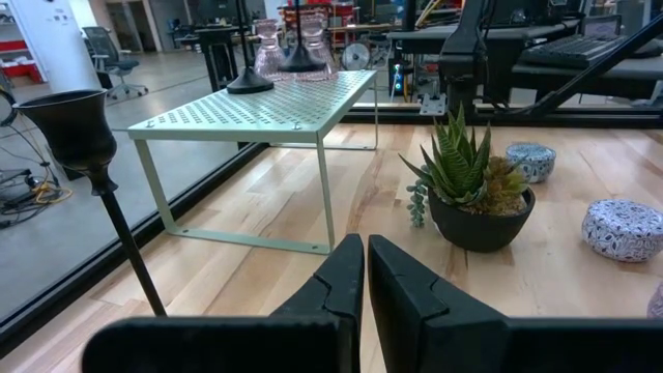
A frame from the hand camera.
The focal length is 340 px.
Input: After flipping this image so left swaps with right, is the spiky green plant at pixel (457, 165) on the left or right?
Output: left
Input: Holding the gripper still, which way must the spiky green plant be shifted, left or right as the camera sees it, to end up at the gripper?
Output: left
